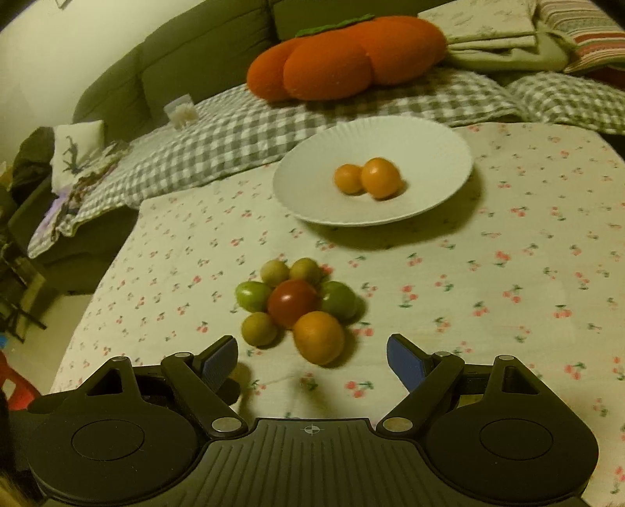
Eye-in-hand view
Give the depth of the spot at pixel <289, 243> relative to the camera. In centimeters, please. about 29.0 centimeters
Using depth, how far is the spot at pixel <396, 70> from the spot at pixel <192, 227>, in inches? about 14.5 inches
